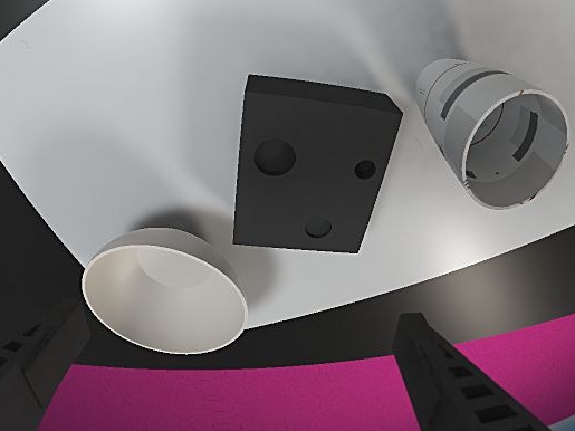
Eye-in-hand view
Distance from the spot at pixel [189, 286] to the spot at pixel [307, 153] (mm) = 168 millimeters
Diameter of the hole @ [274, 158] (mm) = 22 millimeters
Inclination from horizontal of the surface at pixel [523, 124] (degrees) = 85°
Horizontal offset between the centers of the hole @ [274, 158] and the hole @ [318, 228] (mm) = 55 millimeters
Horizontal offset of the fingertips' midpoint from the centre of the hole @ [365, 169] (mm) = 64 millimeters
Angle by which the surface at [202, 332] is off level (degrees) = 68°
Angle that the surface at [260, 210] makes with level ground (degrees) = 0°
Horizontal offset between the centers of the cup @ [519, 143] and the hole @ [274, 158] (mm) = 110 millimeters
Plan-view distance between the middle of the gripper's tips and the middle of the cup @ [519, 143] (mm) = 123 millimeters
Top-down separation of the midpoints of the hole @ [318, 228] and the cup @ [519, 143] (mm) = 113 millimeters
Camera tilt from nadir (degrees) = 37°
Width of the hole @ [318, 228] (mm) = 16 millimeters
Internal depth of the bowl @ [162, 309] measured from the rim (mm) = 48 millimeters
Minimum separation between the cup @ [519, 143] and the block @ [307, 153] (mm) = 12 millimeters
